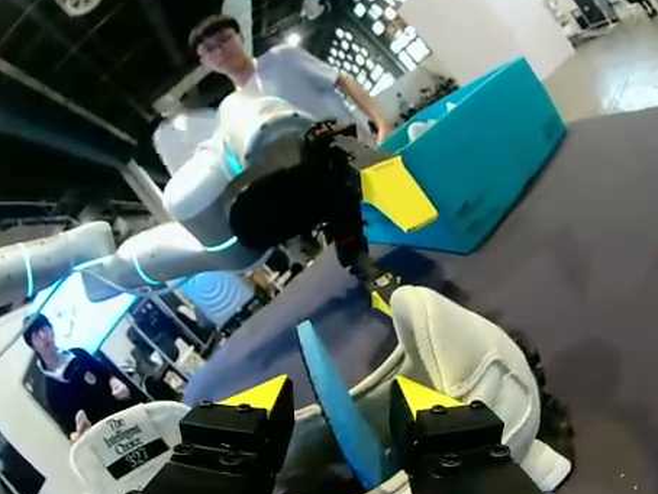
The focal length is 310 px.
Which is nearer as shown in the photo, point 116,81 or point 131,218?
point 116,81

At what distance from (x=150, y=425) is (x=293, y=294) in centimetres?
60.1

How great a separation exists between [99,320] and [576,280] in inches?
91.96

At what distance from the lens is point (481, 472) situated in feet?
0.183

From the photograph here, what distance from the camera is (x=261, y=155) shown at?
0.253 meters

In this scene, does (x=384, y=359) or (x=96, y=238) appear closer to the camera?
(x=384, y=359)

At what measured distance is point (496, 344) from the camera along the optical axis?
0.337ft

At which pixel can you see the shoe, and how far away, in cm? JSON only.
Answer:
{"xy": [470, 359], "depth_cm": 10.1}

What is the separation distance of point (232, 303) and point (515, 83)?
3312 mm

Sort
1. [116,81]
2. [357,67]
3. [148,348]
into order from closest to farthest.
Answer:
[148,348] < [116,81] < [357,67]

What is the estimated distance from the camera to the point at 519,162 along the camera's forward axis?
0.323 meters

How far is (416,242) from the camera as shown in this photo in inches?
16.45

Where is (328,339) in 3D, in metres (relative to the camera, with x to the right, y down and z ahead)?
(-0.002, 0.127, 0.406)

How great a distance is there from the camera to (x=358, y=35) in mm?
6169

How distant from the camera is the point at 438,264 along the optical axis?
0.352 meters

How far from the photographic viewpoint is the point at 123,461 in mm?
99

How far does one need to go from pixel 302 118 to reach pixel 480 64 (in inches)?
238.17

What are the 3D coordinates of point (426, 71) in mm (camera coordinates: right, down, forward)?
(2104, -3936, 5734)

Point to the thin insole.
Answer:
(334, 412)
